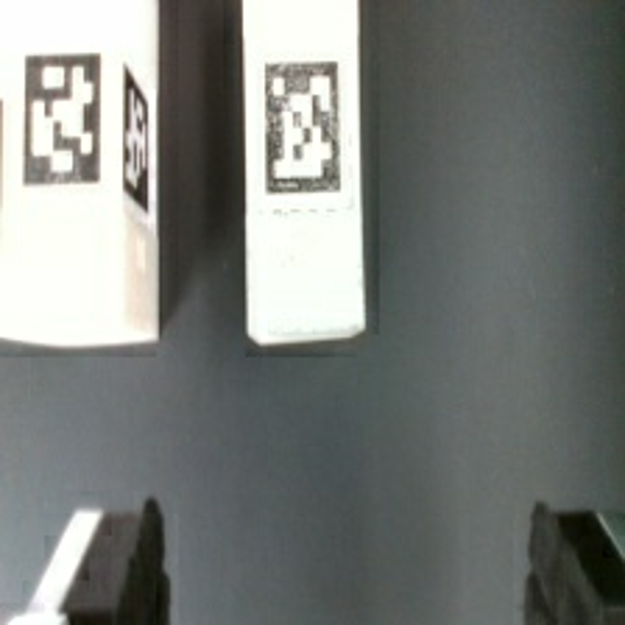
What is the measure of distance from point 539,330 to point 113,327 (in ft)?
0.42

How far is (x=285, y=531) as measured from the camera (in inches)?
5.44

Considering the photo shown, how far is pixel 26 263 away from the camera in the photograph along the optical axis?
0.351 ft

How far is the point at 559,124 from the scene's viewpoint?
14.7 centimetres

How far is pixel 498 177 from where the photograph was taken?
0.476 feet

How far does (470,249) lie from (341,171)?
56 millimetres

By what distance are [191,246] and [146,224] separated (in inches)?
0.61

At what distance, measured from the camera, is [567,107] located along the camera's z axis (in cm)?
14.7

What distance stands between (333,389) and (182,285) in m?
0.05

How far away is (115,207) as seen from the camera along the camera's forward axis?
11.0cm

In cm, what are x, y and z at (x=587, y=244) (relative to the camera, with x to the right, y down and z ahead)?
(8.9, -1.2, 14.6)

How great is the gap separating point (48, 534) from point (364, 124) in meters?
0.12

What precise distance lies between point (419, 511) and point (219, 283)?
0.08m

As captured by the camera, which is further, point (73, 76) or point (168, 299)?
point (168, 299)

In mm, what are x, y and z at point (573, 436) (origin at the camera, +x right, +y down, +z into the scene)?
(83, 24, 143)

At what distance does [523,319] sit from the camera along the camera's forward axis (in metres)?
0.14

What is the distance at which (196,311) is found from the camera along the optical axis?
140 millimetres

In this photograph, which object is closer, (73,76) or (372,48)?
(73,76)

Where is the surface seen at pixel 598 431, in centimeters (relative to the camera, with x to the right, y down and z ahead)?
(9.1, 2.3, 14.4)

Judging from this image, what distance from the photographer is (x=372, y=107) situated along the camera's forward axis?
0.472 ft

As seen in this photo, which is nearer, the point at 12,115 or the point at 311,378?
the point at 12,115
